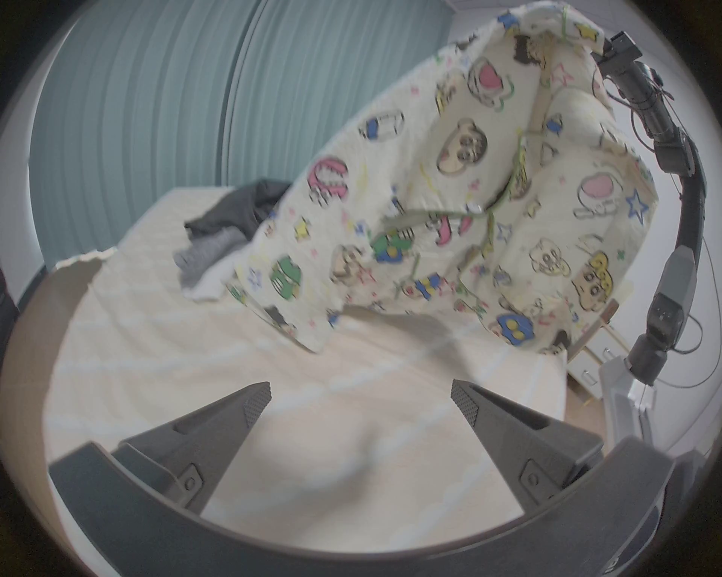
Is distance camera to the point at [190, 313] smaller than 0.1 meters? Write 1 for yes and 0 for no.
Answer: 0
Is distance camera to the point at [419, 372] smaller than 0.1 meters? Write 1 for yes and 0 for no.
Answer: 0
Is distance camera to the point at [275, 428] smaller than 0.3 meters? Write 1 for yes and 0 for no.
Answer: 1
Is distance camera to the point at [258, 314] smaller than 0.12 meters? Write 1 for yes and 0 for no.
Answer: 0
Is distance camera to the point at [475, 379] smaller than 0.4 meters? Write 1 for yes and 0 for no.
Answer: 1
Is distance camera to the point at [278, 407] smaller than 0.06 meters? Write 1 for yes and 0 for no.
Answer: 0
Between the point at [281, 443] and the point at [475, 379], what's the distance?
Answer: 0.25 meters
